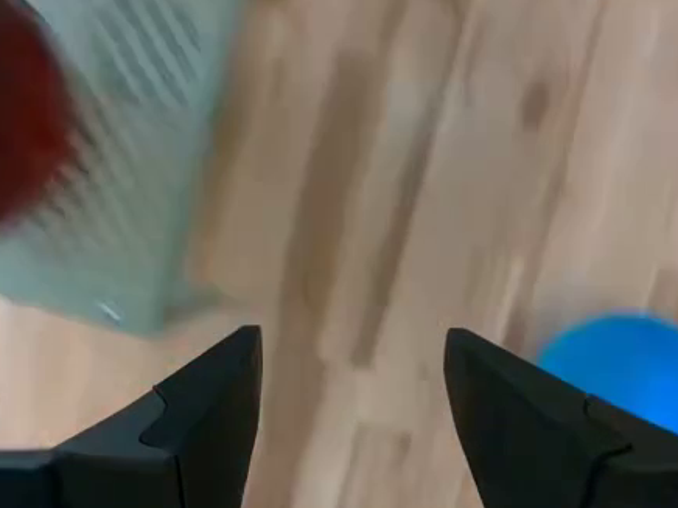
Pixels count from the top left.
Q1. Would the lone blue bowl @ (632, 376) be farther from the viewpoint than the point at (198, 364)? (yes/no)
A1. yes

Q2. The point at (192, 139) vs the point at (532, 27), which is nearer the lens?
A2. the point at (192, 139)

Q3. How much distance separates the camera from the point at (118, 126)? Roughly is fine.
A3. 25 cm

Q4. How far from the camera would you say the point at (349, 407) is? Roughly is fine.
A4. 38 cm

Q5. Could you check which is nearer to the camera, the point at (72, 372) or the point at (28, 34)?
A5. the point at (28, 34)

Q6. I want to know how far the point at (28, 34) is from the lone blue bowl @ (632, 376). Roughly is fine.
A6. 41 cm

